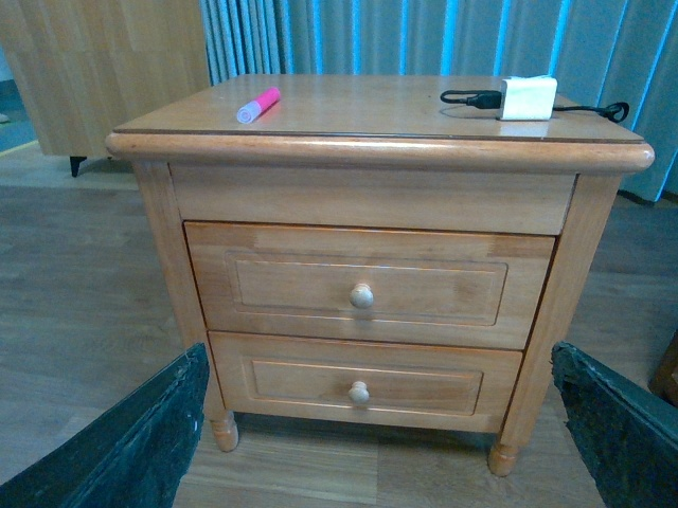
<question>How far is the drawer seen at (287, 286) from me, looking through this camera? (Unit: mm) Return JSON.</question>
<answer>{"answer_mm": 467}</answer>
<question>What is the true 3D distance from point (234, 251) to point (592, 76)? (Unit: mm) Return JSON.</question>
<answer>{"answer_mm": 1367}</answer>
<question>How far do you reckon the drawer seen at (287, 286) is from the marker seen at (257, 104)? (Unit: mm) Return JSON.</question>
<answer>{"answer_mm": 193}</answer>
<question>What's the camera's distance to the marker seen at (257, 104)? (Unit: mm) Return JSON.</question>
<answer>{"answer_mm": 426}</answer>
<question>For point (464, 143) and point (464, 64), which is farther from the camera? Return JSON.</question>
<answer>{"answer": "point (464, 64)"}</answer>
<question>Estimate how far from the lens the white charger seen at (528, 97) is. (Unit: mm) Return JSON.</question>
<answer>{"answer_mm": 401}</answer>
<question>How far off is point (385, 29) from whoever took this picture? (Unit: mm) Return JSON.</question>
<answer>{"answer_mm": 1281}</answer>
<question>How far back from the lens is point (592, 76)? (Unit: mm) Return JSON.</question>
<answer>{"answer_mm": 1306}</answer>
